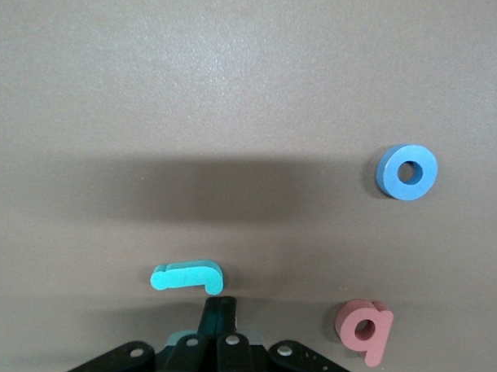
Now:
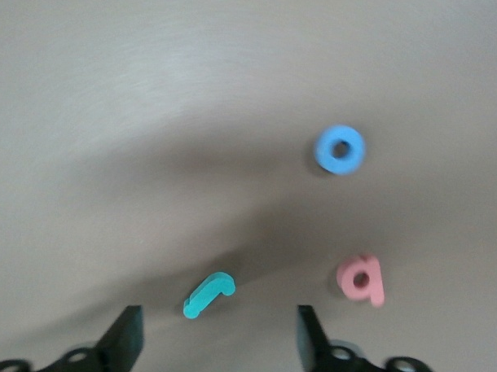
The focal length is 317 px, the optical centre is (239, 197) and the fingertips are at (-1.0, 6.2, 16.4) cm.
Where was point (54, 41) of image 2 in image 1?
out of view
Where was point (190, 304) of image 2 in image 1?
[163, 273]
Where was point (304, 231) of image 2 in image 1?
[326, 249]
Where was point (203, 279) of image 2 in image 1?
[191, 259]
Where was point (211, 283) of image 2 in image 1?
[197, 268]
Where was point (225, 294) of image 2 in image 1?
[207, 290]
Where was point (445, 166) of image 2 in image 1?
out of view
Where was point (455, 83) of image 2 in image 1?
out of view
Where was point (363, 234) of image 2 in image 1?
[388, 279]
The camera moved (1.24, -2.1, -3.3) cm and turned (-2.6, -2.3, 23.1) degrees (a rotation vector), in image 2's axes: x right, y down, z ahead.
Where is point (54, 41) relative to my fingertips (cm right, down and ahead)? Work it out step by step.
Same point in image 1: out of view, so can't triangulate
Depth ≈ 14.7 cm
Right of the camera = (x - centre x) * depth / focal length = (54 - 239) * 14.7 / 317 = -8.6 cm
Down from the camera = (y - centre y) * depth / focal length = (41 - 197) * 14.7 / 317 = -7.2 cm
From the fingertips = (right, down, depth) - fingertips = (-8.6, -7.2, 14.7) - (-1.0, 6.2, 16.4) = (-7.6, -13.4, -1.7) cm
Would the fingertips close on that exact spot? no
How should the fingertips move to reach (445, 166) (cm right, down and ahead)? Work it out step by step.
Same point in image 1: out of view, so can't triangulate
Depth ≈ 18.4 cm
Right of the camera = (x - centre x) * depth / focal length = (445 - 239) * 18.4 / 317 = 12.0 cm
Down from the camera = (y - centre y) * depth / focal length = (166 - 197) * 18.4 / 317 = -1.8 cm
From the fingertips = (right, down, depth) - fingertips = (12.0, -1.8, 18.4) - (-1.0, 6.2, 16.4) = (13.0, -8.0, 2.0) cm
Would the fingertips close on that exact spot? no
